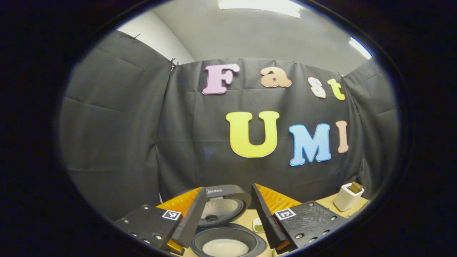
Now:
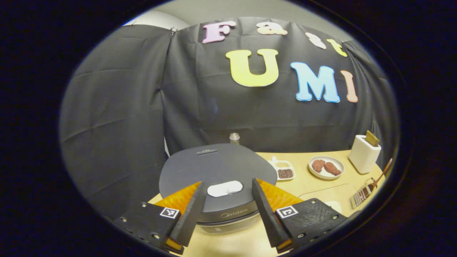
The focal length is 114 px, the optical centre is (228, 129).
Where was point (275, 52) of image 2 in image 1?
[277, 115]
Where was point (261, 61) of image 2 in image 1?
[262, 128]
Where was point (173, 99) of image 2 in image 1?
[168, 157]
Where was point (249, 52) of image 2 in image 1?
[250, 115]
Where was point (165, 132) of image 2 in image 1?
[160, 188]
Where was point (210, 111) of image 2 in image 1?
[207, 176]
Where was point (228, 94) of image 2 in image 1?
[226, 162]
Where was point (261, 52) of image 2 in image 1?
[262, 115]
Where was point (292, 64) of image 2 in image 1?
[290, 128]
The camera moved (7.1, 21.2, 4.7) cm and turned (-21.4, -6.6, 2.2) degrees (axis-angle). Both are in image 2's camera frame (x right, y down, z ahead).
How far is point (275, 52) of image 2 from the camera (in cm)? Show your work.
Same point in image 1: (277, 115)
Lens distortion: too large to triangulate
Depth by eye ~ 52.4 cm
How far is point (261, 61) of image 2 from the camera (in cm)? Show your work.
Same point in image 1: (262, 128)
Lens distortion: too large to triangulate
Depth by eye ~ 57.7 cm
